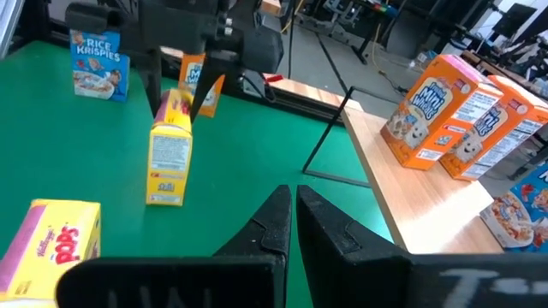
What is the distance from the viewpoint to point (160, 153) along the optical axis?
29.2cm

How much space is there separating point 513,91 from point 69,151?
1.820 feet

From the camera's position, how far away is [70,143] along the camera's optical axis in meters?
0.37

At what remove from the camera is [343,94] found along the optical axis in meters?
3.14

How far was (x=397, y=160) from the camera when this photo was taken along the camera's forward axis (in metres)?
0.36

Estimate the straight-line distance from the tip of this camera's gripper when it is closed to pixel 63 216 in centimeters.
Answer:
16.4

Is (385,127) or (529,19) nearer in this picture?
(385,127)

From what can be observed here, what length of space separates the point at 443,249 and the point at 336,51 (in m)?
4.40

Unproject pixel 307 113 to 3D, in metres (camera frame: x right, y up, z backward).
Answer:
(0.080, 0.096, -0.663)

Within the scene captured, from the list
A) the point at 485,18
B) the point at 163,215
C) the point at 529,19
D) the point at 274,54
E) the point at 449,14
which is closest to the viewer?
the point at 274,54

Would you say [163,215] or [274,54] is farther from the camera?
[163,215]

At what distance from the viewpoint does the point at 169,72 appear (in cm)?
57.1

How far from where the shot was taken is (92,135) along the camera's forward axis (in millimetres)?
398

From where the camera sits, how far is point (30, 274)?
0.15 metres

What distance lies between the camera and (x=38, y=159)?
0.34 metres

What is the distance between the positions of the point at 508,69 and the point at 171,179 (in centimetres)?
393.2

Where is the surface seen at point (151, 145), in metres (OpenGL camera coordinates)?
(-0.125, 0.008, -0.284)

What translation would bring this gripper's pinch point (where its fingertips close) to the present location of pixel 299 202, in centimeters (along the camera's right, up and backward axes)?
(-0.2, 0.2, 1.5)

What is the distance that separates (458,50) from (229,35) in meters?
5.00

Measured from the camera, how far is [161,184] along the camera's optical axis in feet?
1.07

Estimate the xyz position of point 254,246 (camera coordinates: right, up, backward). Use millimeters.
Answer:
(-4, -20, -62)

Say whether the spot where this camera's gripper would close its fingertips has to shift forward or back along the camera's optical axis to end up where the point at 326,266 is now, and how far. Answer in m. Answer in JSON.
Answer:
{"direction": "back", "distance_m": 0.038}

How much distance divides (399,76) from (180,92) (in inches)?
184.01

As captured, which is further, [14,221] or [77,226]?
[14,221]

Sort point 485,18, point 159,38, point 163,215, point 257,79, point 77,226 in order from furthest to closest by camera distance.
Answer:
point 485,18
point 257,79
point 163,215
point 159,38
point 77,226

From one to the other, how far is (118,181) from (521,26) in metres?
4.61

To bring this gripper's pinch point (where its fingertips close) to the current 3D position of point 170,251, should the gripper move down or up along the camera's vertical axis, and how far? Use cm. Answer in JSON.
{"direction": "down", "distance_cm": 9.3}
